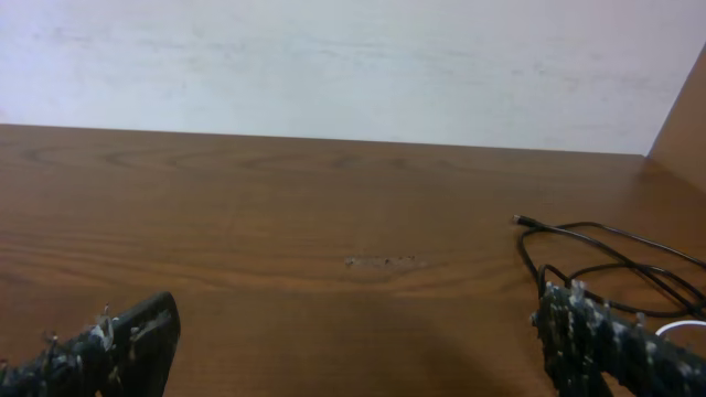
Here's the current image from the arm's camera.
Need the camera-distance difference: point (169, 61) minus point (384, 204).
The gap is 3.2 inches.
Order point (361, 346) and point (640, 183) by distance to the camera: which is closest?
Point (361, 346) is closest.
At what distance from the camera does point (338, 96) appear?
Estimated at 22.5 inches.
Looking at this photo, what's the depth of point (115, 297)?
I'd say 11.9 inches.
